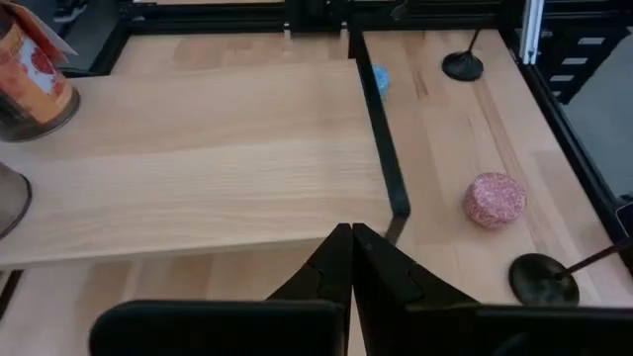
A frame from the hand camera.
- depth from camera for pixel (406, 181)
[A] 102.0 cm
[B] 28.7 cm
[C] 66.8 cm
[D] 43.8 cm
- D
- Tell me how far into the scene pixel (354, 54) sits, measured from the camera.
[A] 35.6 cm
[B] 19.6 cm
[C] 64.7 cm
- A
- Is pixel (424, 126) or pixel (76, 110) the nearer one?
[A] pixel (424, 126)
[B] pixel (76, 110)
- B
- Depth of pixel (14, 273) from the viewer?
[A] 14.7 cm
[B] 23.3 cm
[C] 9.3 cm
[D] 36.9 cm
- D
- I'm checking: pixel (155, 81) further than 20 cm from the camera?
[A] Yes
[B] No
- A
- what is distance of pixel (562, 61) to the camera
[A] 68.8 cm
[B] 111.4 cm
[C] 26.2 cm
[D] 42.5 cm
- A
